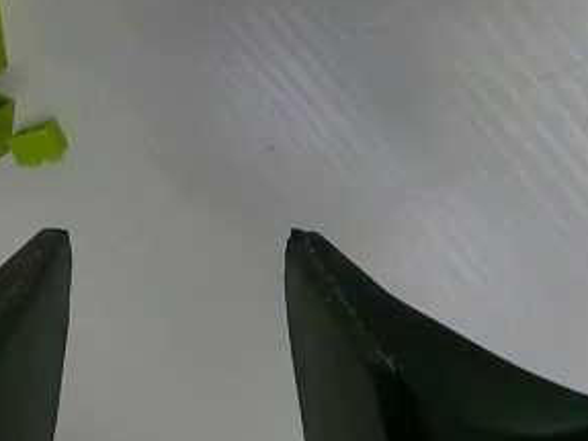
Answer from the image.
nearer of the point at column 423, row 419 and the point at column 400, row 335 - The point at column 423, row 419.
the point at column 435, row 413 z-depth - 7.1 cm.
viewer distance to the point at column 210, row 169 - 23.7 cm.
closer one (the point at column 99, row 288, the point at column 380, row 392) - The point at column 380, row 392.
